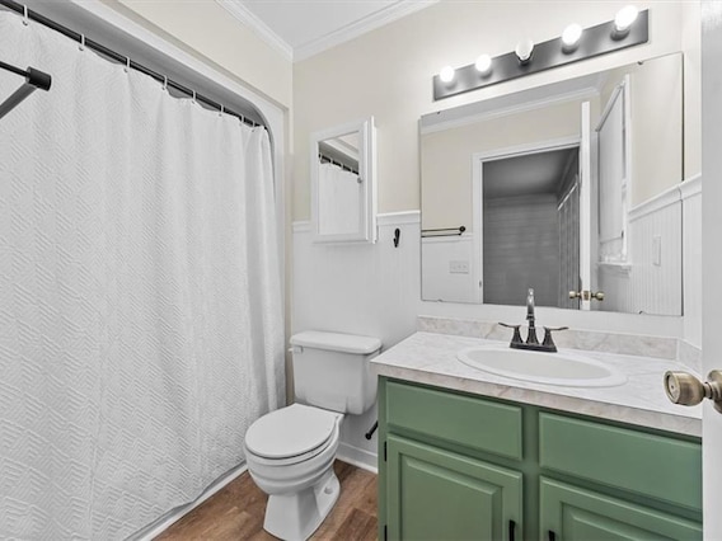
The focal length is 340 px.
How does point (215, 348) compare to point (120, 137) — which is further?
point (215, 348)

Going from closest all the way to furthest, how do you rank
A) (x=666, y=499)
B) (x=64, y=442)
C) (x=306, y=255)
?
(x=666, y=499)
(x=64, y=442)
(x=306, y=255)

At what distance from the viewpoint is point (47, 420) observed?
1.08 meters

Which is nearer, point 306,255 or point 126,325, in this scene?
point 126,325

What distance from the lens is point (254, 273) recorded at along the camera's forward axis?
1.92m

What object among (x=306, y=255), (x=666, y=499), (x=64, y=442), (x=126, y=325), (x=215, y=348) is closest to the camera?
(x=666, y=499)

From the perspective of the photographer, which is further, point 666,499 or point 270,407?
point 270,407

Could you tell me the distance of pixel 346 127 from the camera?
72.4 inches

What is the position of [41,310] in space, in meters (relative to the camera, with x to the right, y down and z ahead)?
(-1.05, 0.13, 1.08)

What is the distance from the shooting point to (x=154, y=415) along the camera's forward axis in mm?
1394

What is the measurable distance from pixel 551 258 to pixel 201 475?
1.85 metres

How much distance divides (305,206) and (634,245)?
1580 millimetres

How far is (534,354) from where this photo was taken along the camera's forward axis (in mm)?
1365

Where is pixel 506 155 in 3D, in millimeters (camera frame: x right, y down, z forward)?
(642, -511, 1554)

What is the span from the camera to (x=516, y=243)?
1.55 metres

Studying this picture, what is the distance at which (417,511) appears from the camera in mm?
1171

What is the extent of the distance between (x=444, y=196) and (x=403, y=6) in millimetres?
982

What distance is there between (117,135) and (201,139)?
1.24ft

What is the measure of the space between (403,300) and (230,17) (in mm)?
1676

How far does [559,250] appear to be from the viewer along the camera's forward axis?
1465 millimetres

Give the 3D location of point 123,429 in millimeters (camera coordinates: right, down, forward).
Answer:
(-925, 621, 1294)

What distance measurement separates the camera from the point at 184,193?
1.54 metres

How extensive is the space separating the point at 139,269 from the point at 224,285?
1.38ft
